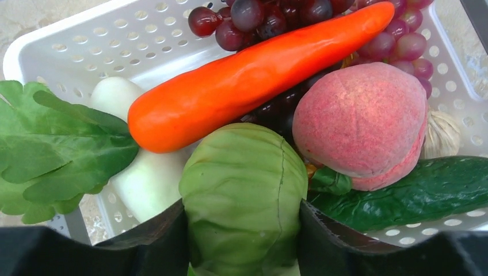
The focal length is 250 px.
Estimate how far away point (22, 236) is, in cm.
3.4
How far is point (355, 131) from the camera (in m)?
0.117
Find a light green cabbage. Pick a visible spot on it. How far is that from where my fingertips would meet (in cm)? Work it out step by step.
Where the fingertips would meet: at (244, 202), depth ≈ 14.6 cm
Light green cabbage: at (244, 190), depth ≈ 10.5 cm
Forward = object depth - fingertip depth = 10.5 - 14.6 = -4.1 cm
Right of the fingertips ≈ 0.1 cm
Down from the fingertips ≈ -1.5 cm
Total distance = √(forward² + right² + down²) = √((-4.1)² + 0.1² + (-1.5)²) = 4.4 cm
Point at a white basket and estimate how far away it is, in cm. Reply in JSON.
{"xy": [86, 46], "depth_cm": 17.3}
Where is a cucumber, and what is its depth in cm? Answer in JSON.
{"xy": [415, 192], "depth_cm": 14.5}
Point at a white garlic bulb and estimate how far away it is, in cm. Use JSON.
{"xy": [442, 135], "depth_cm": 18.0}
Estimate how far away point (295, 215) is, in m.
0.112
